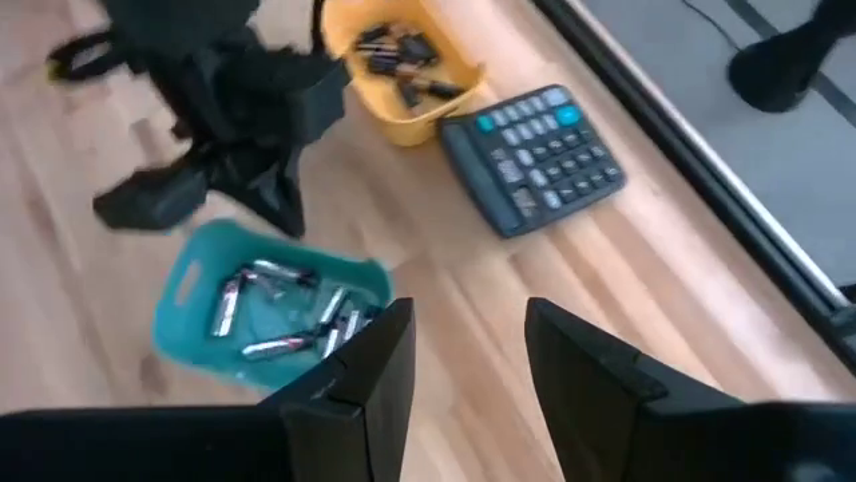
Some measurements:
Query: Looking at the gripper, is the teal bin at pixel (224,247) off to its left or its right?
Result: left
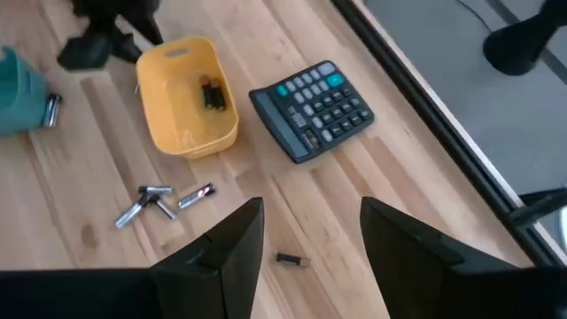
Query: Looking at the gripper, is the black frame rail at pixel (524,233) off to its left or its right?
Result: right
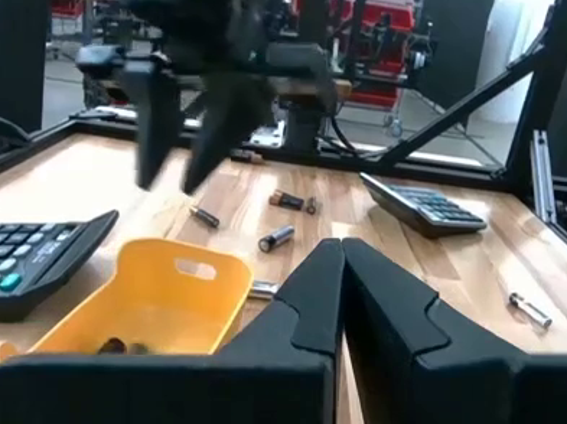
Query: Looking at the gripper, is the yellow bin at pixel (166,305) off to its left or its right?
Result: left
